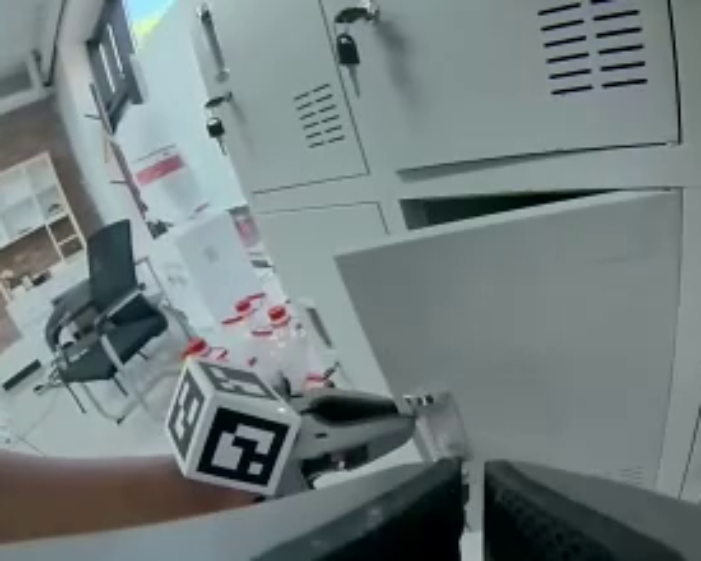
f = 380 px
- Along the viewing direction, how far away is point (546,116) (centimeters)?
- Approximately 23.8 cm.
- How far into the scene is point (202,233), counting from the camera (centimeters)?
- Approximately 162.6 cm.
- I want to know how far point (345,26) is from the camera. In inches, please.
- Approximately 12.4 in.
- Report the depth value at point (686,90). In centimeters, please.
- Approximately 16.0 cm.
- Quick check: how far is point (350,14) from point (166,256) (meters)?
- Approximately 1.587 m.
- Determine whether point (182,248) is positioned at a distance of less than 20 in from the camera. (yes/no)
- No.
